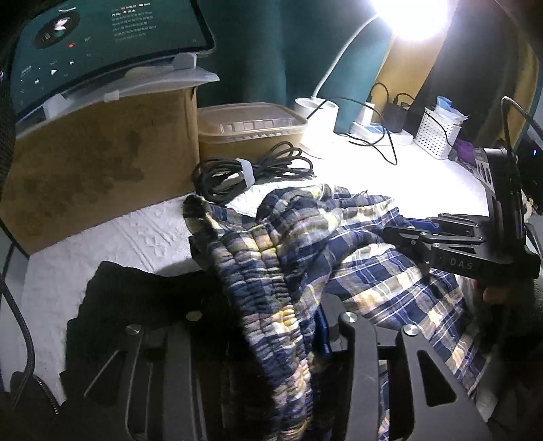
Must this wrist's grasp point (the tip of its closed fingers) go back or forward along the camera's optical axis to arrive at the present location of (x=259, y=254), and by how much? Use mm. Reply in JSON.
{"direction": "back", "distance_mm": 48}

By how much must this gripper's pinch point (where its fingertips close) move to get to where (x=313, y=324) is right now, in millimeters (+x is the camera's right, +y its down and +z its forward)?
(19, 7, -51)

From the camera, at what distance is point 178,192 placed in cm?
21.2

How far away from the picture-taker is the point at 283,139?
250 millimetres

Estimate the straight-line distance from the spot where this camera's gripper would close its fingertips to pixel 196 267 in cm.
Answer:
6.7

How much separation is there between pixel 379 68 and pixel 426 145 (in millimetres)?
296

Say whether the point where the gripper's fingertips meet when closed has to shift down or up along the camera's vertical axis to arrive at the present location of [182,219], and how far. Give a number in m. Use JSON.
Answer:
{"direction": "up", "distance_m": 0.040}

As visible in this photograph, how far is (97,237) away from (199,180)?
13.0 centimetres

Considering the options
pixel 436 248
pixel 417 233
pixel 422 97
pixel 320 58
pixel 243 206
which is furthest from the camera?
pixel 422 97

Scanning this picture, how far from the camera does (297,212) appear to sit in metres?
0.092

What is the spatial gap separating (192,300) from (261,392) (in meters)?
0.081

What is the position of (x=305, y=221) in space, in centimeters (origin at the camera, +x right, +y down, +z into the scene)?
(1.6, -0.2, 9.0)

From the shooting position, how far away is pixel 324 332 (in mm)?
72

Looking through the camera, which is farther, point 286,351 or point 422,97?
point 422,97

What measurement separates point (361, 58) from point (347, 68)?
0.106 feet

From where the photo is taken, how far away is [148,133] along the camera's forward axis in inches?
5.83

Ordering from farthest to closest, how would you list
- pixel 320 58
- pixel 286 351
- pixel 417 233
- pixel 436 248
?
pixel 320 58 → pixel 417 233 → pixel 436 248 → pixel 286 351

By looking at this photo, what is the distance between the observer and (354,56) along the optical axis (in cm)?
22.6

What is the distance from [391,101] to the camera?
14.39 inches

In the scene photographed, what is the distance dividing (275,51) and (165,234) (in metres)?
0.290

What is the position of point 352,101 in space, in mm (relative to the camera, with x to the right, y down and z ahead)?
(156, -230, 319)

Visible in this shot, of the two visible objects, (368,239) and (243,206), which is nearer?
(368,239)

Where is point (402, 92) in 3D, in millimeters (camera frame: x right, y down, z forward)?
(315, -313, 344)

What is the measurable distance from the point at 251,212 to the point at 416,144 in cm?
53.5

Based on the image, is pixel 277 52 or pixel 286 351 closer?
pixel 286 351

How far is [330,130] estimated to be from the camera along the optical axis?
33.6 centimetres

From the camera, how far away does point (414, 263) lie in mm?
150
